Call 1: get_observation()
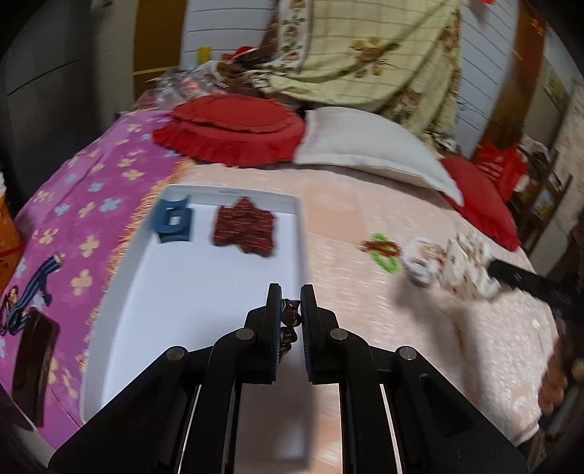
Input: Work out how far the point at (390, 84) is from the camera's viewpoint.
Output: Roughly 66.2 cm from the viewpoint.
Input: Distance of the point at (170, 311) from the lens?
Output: I'd say 20.9 cm.
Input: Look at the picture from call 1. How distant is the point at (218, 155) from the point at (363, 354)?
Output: Straight line: 42.8 cm.
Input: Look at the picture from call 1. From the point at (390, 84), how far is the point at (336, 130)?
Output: About 51.7 cm, straight-line.
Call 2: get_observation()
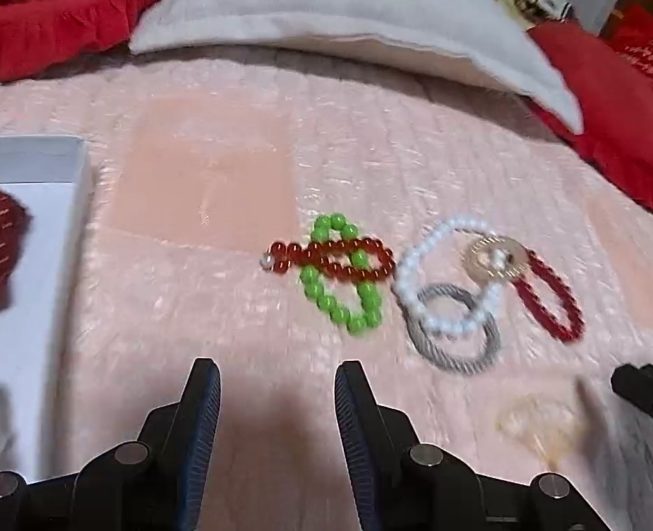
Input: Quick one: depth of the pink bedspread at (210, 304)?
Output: Its depth is about 20.6 cm.
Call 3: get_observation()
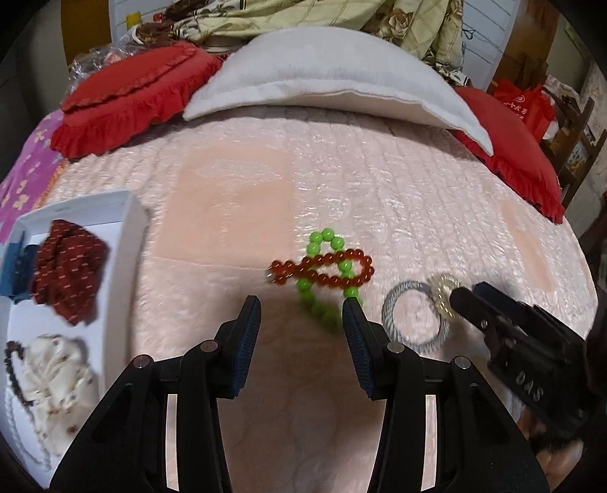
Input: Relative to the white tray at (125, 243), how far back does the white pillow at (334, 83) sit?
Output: by 8.8 cm
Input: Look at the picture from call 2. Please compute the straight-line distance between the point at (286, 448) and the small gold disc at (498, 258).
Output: roughly 19.2 cm
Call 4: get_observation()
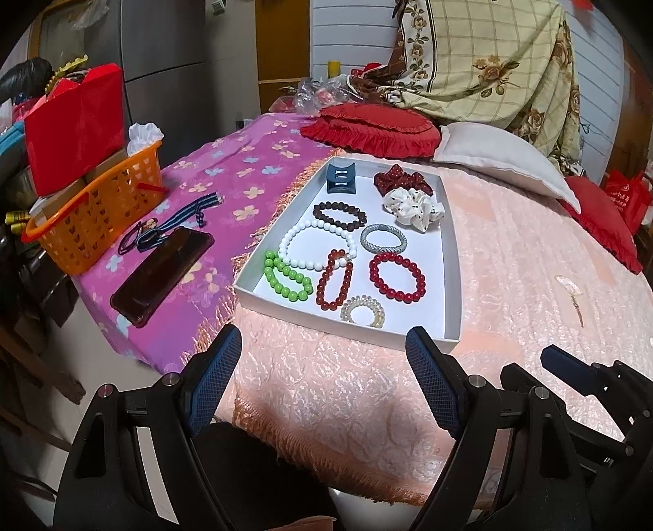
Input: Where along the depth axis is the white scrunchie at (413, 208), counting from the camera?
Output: Its depth is about 31.1 cm.
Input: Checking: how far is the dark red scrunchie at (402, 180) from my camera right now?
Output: It's roughly 37.3 cm from the lens.
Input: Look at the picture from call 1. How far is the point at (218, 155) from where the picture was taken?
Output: It's 40.6 cm away.
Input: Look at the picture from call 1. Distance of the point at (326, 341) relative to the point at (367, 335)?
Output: Straight line: 19.3 cm.
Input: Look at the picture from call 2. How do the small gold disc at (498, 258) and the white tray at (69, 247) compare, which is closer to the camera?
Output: The closer one is the white tray.
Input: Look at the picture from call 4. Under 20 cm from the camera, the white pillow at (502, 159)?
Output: no
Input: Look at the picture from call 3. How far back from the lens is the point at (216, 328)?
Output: The camera is 13.2 cm from the point at (216, 328).
